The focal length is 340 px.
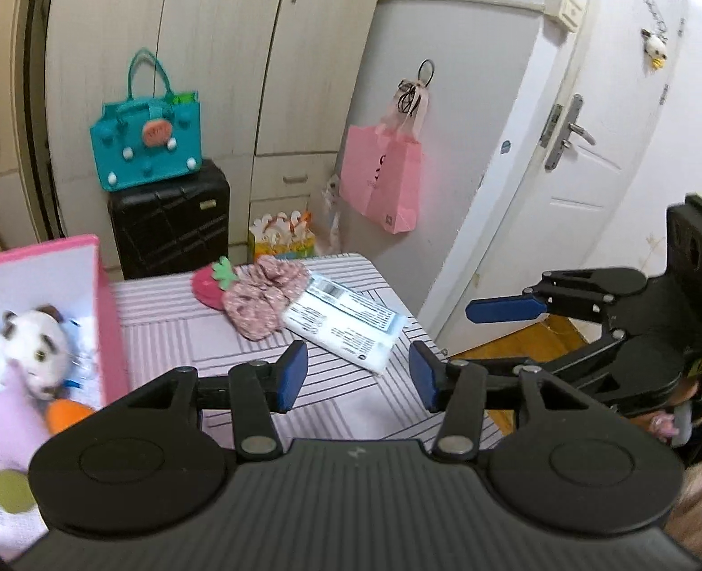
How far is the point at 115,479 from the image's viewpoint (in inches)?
1.58

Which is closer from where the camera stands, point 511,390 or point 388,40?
point 511,390

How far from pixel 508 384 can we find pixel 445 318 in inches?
40.94

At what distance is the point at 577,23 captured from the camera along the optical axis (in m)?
0.437

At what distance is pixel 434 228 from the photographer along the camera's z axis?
2.938 ft

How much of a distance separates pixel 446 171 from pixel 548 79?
0.371 meters

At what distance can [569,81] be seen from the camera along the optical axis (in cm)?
57.2

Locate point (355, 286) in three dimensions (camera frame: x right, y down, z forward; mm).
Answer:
(7, 1, 469)

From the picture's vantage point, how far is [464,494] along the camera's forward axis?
45 millimetres

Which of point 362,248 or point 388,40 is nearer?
point 388,40

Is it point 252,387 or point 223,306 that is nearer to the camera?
point 252,387

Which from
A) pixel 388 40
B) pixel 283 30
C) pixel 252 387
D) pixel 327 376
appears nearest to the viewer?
pixel 252 387

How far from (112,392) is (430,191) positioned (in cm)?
86.5

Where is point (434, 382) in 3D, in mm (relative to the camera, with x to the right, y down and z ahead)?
(28, 33, 108)

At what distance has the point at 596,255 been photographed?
4.191 feet

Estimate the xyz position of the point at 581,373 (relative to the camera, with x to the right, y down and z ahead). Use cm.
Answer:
(11.7, 4.7, 13.8)

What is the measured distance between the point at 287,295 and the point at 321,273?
0.103 m

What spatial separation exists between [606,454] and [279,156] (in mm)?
1224

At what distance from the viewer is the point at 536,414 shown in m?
0.068

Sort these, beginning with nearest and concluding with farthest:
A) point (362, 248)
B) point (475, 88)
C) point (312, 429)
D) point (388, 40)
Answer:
1. point (312, 429)
2. point (475, 88)
3. point (388, 40)
4. point (362, 248)

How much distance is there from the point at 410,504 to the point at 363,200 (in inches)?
40.60

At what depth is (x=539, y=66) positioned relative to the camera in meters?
0.544

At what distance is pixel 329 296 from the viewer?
41.1 centimetres
